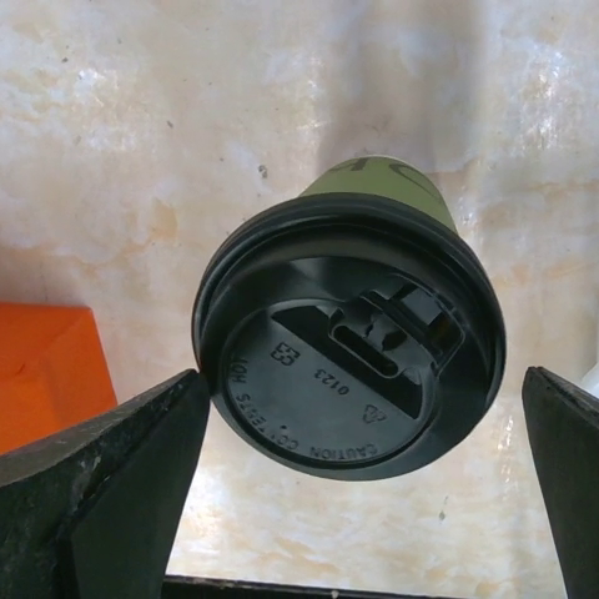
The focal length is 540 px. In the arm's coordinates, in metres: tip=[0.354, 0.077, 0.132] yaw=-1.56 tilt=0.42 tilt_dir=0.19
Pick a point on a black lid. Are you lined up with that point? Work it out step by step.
Black lid: pixel (348, 362)
Spot straight below the gripper: (365, 377)
Gap right in the image ≈ -0.002 m
Gap up in the image ≈ 0.014 m
Image right, in the arm's axes = (cos(yaw), sin(yaw)) = (cos(-1.56), sin(-1.56)) = (0.011, -1.000)
Image up, in the arm's axes = (-sin(yaw), cos(yaw)) = (1.000, 0.011)
Move = gap right × image right + gap up × image up = -0.002 × (0.011, -1.000) + 0.014 × (1.000, 0.011) = (0.014, 0.002) m
Target = tip + move = (0.354, 0.077) + (0.014, 0.002) = (0.368, 0.079) m
Distance to move = √(0.014² + 0.002²) = 0.014 m
Lined up (within 0.02 m)? 0.014 < 0.02, so yes
